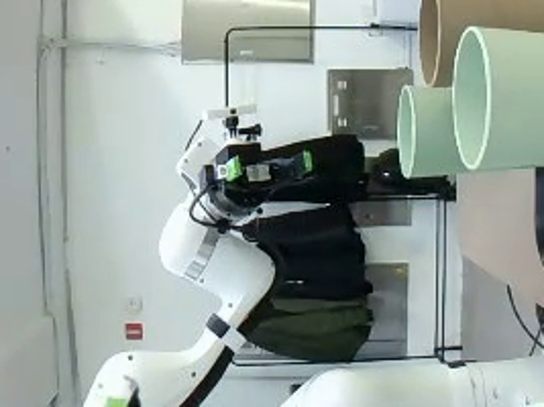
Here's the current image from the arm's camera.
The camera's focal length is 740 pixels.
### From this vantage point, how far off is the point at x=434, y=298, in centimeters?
About 416.5 cm.

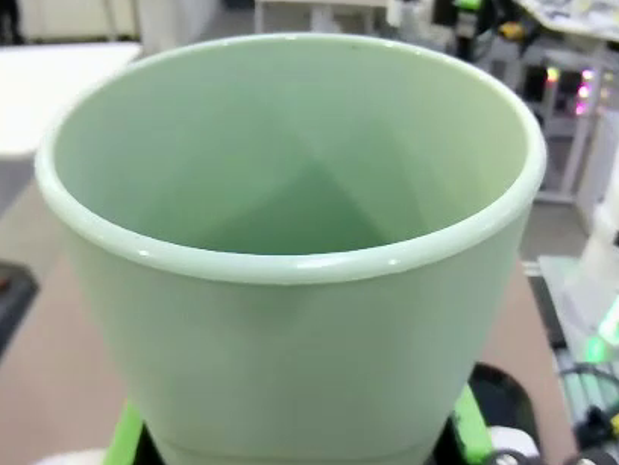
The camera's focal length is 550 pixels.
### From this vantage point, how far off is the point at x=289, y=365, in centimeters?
About 6.6 cm.

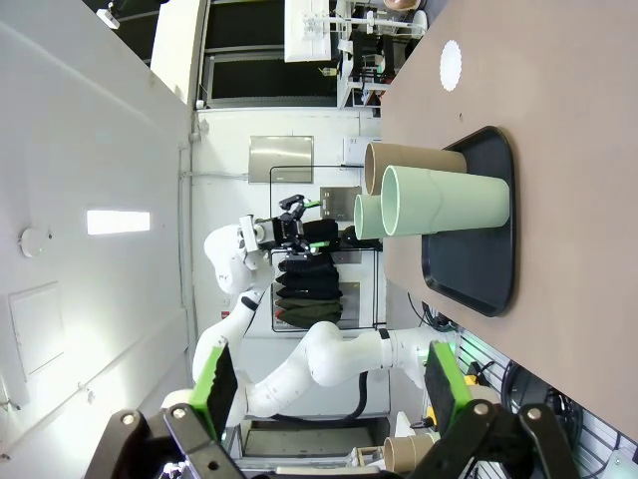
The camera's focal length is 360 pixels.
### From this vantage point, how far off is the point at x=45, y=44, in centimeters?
About 150.2 cm.

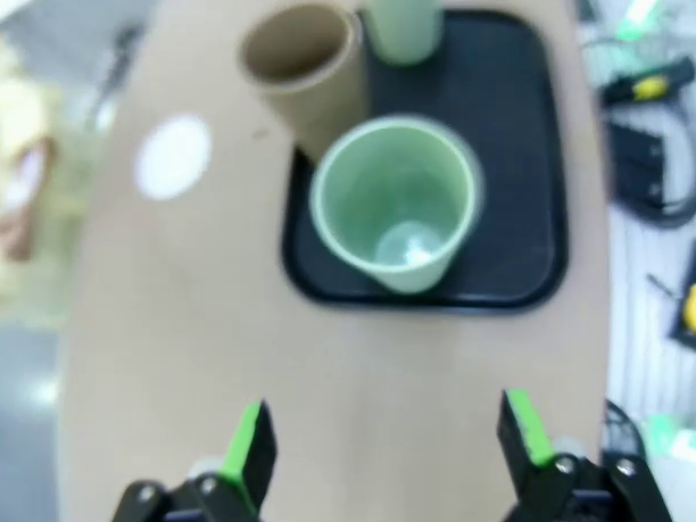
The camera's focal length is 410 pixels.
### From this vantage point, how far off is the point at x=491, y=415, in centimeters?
About 32.9 cm.

